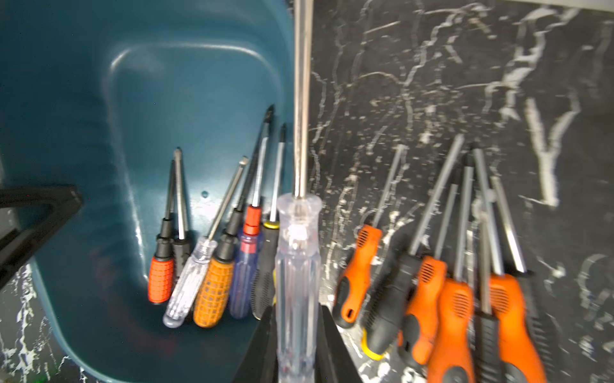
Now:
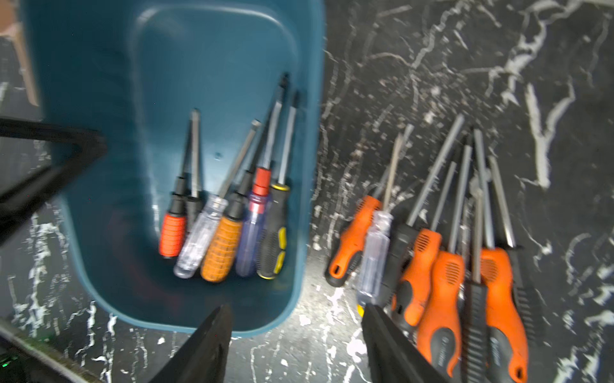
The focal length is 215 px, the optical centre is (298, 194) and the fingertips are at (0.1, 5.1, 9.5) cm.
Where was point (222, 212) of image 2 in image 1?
[211, 255]
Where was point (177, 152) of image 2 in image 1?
[161, 193]
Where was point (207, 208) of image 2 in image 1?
[195, 251]
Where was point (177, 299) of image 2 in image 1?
[170, 347]
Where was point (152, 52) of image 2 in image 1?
[129, 90]
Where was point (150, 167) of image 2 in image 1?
[133, 209]
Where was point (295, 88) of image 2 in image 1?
[281, 122]
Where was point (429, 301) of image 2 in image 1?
[438, 337]
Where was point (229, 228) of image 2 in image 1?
[220, 271]
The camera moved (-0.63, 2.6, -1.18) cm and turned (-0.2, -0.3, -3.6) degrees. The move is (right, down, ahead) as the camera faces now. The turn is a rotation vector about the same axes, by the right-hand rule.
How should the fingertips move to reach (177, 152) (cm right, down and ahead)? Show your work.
Same point in image 1: (161, 193)
Lens distortion: small, but non-square pixels can throw off triangulation
Depth by eye: about 19.7 cm
Right of the camera: about -11.2 cm
Down from the camera: about -3.6 cm
Offset = (right, down, depth) - fingertips = (-11.2, -3.6, 19.7) - (0.1, 5.1, 9.5) = (-11.3, -8.7, 10.2) cm
Would closing now pinch that exact spot? no
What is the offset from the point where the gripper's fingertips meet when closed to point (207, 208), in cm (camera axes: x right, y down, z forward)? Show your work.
Same point in image 1: (195, 251)
Lens distortion: small, but non-square pixels can throw off triangulation
Depth by eye: about 18.9 cm
Right of the camera = (x - centre x) * depth / focal length = (207 - 298) * 18.9 / 215 = -8.0 cm
Down from the camera = (y - centre y) * depth / focal length = (208 - 194) * 18.9 / 215 = 1.2 cm
Offset = (right, down, depth) - fingertips = (-8.0, 1.2, 18.9) - (0.1, 5.1, 9.5) = (-8.1, -3.9, 9.4) cm
Would closing now pinch that exact spot? no
